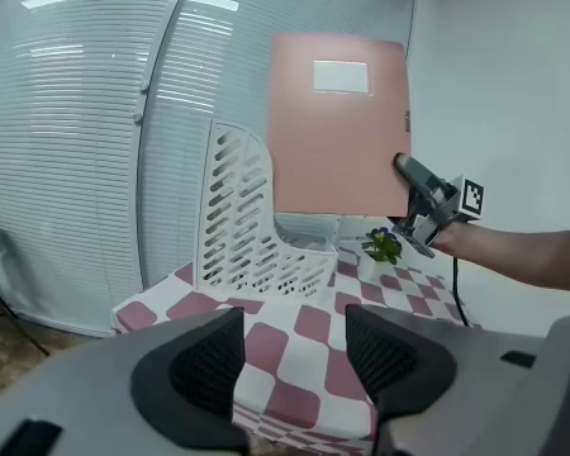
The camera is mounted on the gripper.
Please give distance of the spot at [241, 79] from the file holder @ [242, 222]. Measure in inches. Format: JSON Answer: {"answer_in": 23.8}
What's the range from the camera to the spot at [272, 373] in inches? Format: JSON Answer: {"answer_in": 9.1}
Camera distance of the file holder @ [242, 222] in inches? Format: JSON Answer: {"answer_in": 11.7}
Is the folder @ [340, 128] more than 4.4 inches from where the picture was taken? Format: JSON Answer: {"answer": true}
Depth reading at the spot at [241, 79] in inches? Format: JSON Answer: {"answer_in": 22.6}
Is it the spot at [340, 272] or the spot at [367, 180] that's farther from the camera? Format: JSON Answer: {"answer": "spot at [340, 272]"}
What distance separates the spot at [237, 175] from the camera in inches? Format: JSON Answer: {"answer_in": 10.6}
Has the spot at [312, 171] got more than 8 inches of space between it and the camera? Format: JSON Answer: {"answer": true}
